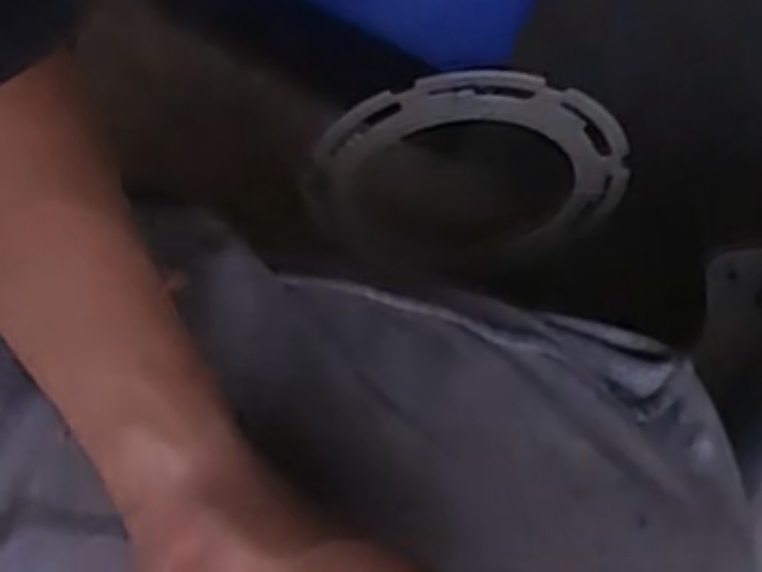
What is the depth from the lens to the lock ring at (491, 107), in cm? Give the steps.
Edge pixels: (307, 171), (629, 171)
True size across the line of sight ≈ 18.8 cm
Size in pixels = 629 − 307 = 322 px
Focal length ≈ 1210 px
Distance from the camera = focal length × true size ÷ size in pixels = 1210 × 18.8 ÷ 322 = 70.6 cm
